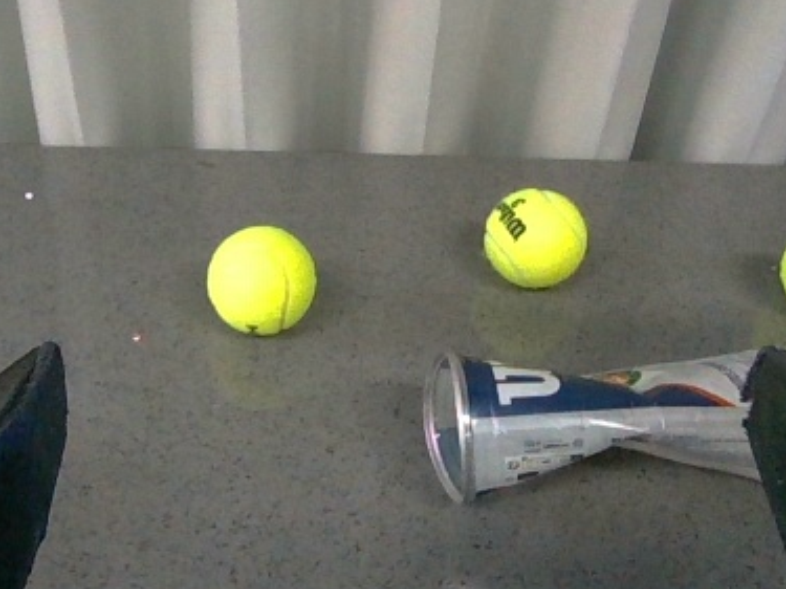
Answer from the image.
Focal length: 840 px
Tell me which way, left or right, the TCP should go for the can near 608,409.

Hmm, right.

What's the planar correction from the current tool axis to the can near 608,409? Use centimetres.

Move 12.1 cm right and 20.1 cm down.

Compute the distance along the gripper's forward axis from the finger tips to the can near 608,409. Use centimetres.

Still 20.5 cm.

